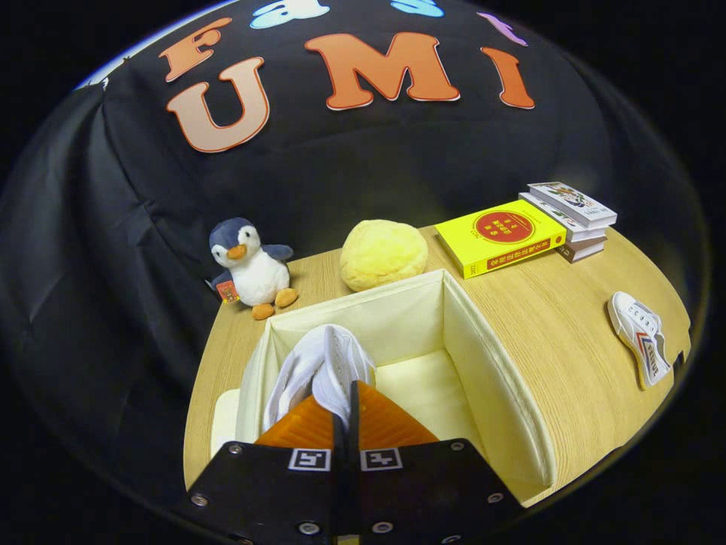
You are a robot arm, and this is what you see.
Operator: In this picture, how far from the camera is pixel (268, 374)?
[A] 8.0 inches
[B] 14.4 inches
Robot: A
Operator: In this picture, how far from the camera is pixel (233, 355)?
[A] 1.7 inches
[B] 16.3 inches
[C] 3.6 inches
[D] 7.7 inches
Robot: B
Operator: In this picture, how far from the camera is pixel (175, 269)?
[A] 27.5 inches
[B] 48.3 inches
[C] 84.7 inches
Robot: A
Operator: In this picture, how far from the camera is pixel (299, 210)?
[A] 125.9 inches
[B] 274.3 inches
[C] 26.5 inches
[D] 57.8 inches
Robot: C
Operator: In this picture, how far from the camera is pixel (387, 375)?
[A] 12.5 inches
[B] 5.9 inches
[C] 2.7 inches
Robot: A
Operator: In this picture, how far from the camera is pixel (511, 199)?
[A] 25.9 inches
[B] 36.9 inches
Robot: A
